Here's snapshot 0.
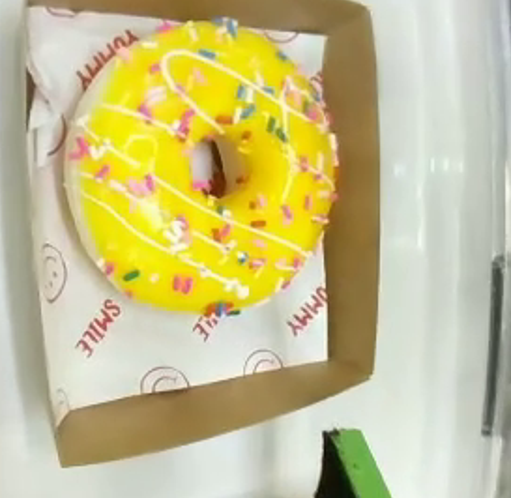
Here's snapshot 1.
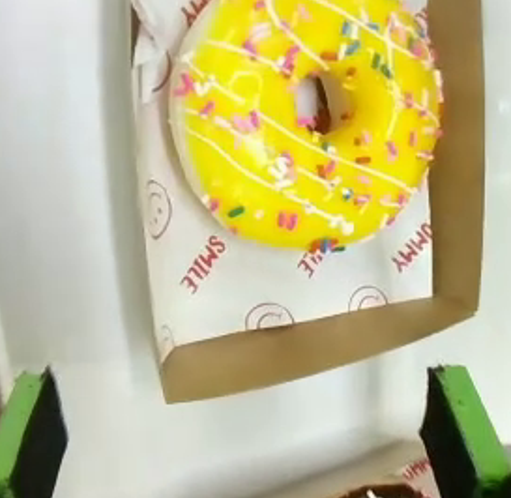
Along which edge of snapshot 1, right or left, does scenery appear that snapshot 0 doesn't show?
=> left
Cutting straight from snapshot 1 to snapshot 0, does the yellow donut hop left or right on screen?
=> left
